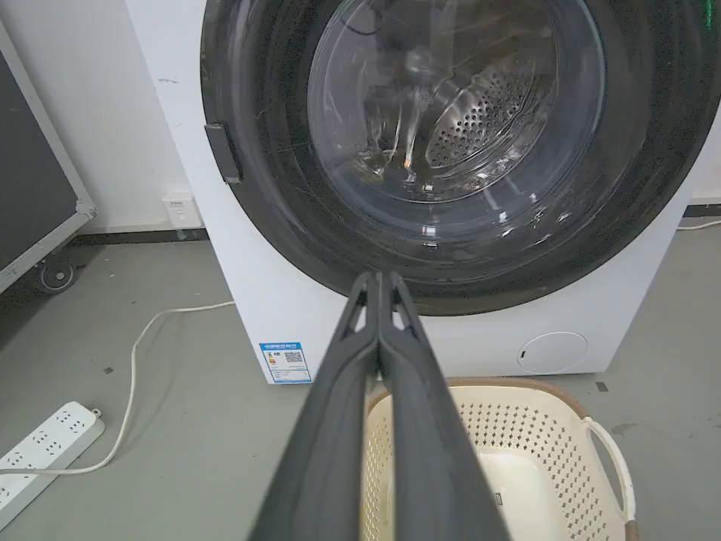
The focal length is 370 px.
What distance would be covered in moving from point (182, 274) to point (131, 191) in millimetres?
290

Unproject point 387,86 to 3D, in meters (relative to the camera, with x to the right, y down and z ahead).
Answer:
(0.027, -0.197, 0.386)

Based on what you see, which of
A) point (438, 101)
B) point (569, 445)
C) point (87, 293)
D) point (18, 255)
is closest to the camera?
point (438, 101)

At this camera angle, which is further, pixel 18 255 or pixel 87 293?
pixel 87 293

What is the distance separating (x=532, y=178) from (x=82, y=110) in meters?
1.080

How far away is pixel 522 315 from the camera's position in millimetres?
533

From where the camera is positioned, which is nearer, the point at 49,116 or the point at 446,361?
the point at 446,361

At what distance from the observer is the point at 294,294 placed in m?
0.533

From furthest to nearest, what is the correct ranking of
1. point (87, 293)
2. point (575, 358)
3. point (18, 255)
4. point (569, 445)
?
point (87, 293) > point (18, 255) > point (575, 358) > point (569, 445)

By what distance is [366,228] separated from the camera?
0.456 meters

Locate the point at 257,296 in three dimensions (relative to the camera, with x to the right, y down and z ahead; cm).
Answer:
(-14.9, 3.8, 54.0)

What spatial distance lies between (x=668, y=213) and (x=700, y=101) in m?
0.160

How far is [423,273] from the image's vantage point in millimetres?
455

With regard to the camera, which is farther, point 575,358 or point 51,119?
point 51,119

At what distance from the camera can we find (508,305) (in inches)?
18.16

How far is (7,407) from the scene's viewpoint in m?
0.757

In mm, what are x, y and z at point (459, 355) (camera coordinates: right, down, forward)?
(161, 140, 597)

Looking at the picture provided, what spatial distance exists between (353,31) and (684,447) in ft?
2.441

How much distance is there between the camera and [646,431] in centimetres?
55.2

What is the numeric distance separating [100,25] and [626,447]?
132.1 cm

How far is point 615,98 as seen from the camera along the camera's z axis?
340mm

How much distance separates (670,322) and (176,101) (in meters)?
0.942

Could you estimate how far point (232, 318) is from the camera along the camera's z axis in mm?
877
